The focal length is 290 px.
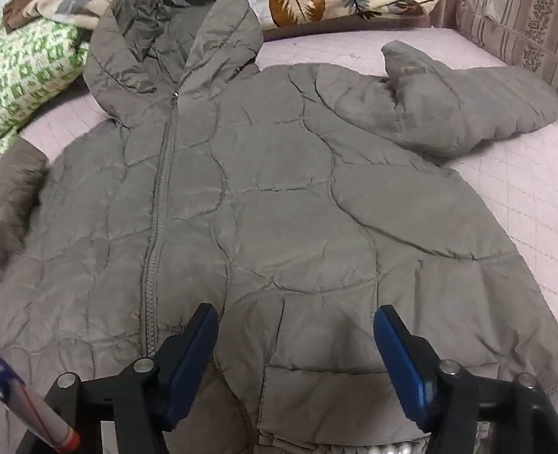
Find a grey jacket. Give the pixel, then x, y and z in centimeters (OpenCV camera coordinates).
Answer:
[254,200], at (-1.8, -2.0, 21.3)

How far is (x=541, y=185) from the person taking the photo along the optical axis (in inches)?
8.61

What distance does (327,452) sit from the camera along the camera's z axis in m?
0.112

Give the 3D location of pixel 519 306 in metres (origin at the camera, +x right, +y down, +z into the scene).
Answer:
(0.141, 0.047, 0.121)

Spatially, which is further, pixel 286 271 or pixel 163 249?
pixel 163 249

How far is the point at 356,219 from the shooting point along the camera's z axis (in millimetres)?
184

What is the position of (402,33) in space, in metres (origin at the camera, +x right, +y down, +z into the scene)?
(0.254, -0.413, 0.469)

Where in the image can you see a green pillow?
[19,73]

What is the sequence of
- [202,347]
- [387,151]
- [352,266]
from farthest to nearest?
[387,151]
[352,266]
[202,347]

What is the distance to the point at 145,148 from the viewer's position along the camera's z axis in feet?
0.955

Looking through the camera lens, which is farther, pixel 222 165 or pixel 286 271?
pixel 222 165

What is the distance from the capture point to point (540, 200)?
0.210 meters

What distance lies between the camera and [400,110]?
22.3 cm

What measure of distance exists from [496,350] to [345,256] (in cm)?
11.1

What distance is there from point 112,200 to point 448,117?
317 mm

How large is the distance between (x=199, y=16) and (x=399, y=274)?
1.550ft

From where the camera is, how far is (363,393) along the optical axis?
0.409 feet

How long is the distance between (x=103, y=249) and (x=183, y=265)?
3.51 inches

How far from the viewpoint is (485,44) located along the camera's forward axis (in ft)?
1.377
